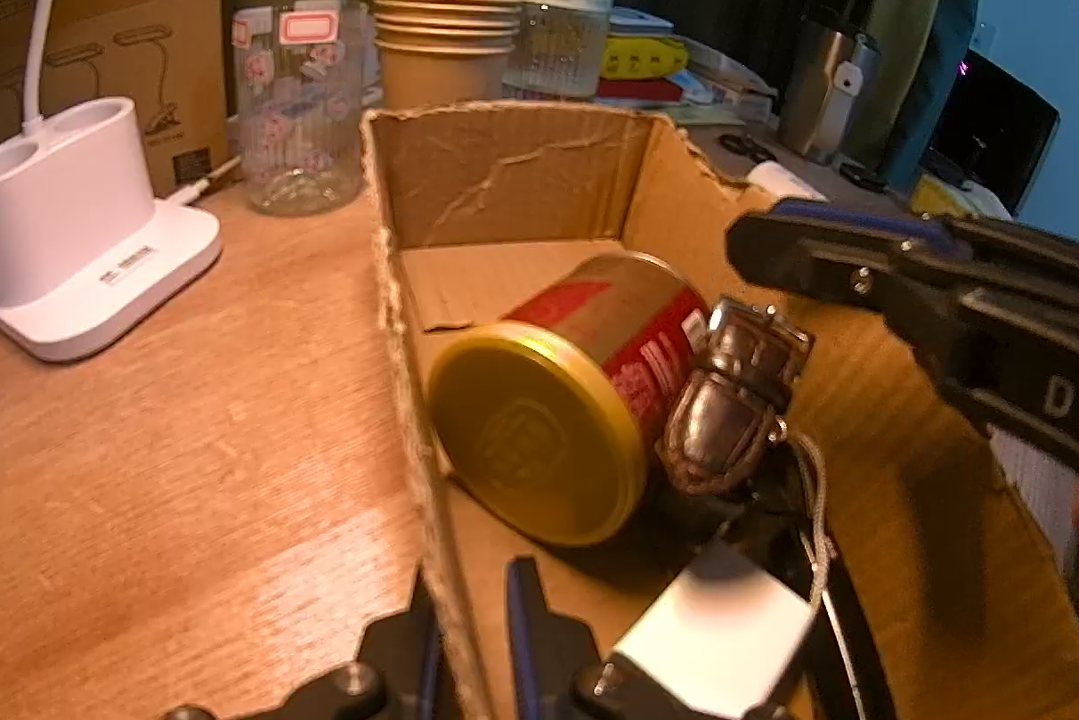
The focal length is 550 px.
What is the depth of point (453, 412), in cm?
12.8
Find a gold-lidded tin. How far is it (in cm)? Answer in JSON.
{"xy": [550, 405], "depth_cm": 10.9}
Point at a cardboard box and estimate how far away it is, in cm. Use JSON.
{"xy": [134, 26], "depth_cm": 16.6}
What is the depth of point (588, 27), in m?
0.227
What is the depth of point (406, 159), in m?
0.191
